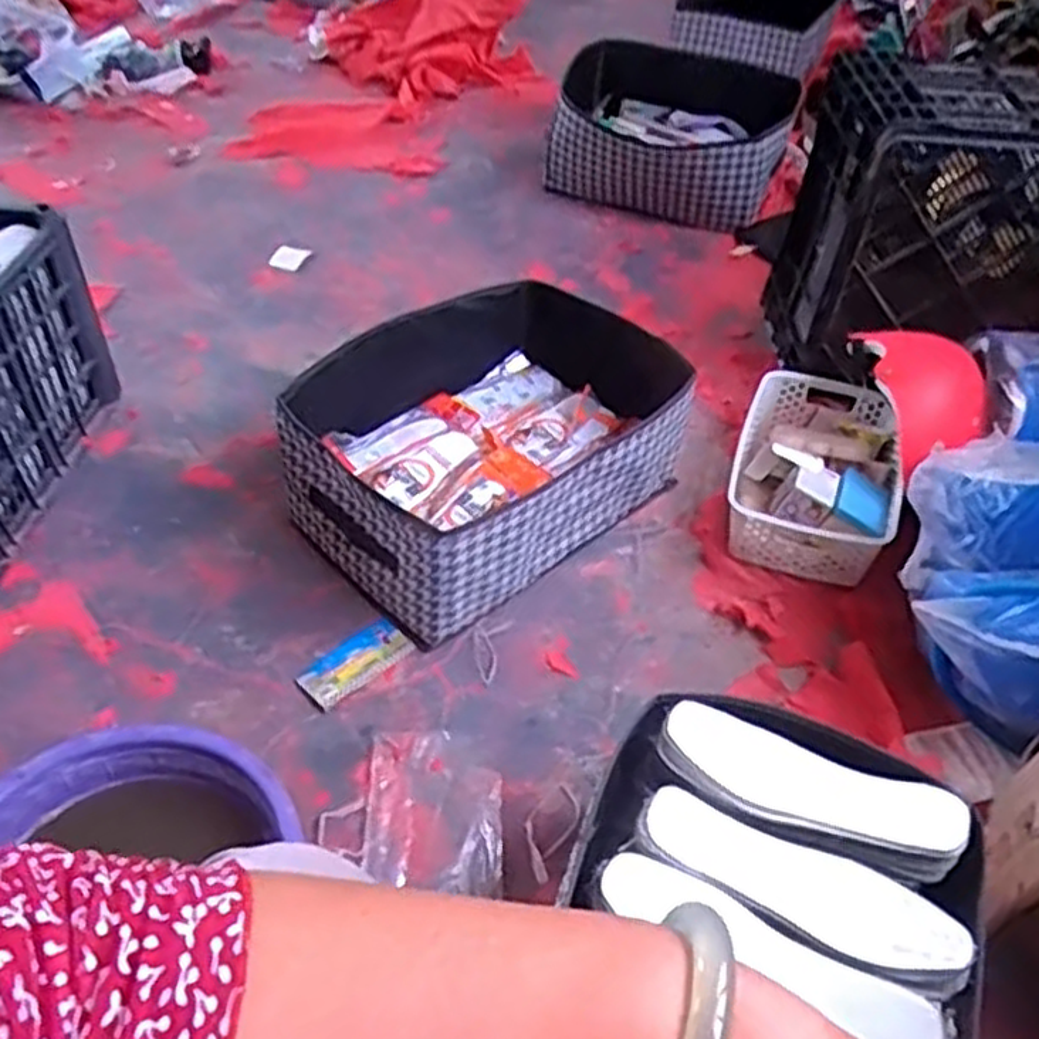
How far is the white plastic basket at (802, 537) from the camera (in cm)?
117.0
